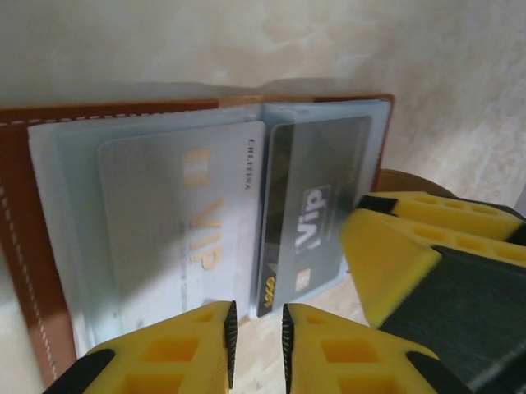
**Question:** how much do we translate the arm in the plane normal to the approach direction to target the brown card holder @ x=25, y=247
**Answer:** 2.3 inches to the left and 1.0 inches up to line up with the brown card holder @ x=25, y=247.

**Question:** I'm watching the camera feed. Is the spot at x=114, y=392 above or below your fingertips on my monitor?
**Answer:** The spot at x=114, y=392 appears below the fingertips in the photo.

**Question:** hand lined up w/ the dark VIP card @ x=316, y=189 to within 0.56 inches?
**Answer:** Nope

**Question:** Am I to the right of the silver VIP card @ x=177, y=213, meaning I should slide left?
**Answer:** Yep

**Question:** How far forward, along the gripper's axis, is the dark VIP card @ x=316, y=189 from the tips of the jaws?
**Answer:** Estimated 2.0 inches.

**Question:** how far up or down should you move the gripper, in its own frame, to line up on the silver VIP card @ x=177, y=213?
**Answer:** 1.0 inches up relative to the gripper axis.

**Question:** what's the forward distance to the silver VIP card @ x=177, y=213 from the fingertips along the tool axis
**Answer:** Still 0.6 inches.

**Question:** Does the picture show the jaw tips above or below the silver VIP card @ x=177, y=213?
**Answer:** In the picture, the jaw tips are below the silver VIP card @ x=177, y=213.

